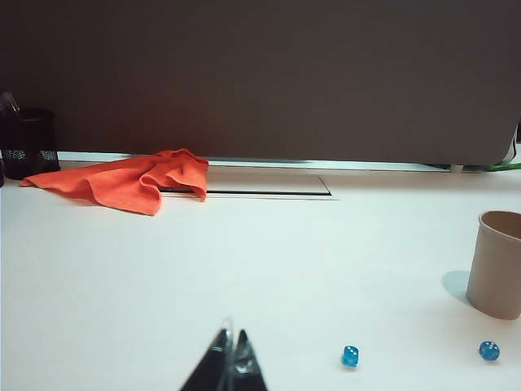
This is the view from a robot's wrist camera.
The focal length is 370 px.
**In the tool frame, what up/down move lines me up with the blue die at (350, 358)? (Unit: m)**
The up/down move of the end effector in its own frame that lines it up with the blue die at (350, 358) is 0.186 m down.

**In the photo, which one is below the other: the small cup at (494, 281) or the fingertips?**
The fingertips appear below the small cup at (494, 281) in the photo.

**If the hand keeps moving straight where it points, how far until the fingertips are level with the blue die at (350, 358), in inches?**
Around 5.5 in to go.

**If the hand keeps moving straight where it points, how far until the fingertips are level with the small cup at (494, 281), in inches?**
Around 8.6 in to go.

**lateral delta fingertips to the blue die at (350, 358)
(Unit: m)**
It comes to 0.076 m to the right.

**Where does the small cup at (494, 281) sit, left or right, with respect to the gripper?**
Right, as far as I can tell.

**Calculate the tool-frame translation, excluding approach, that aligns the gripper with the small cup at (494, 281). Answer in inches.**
It's 9.1 in to the right and 6.8 in down.

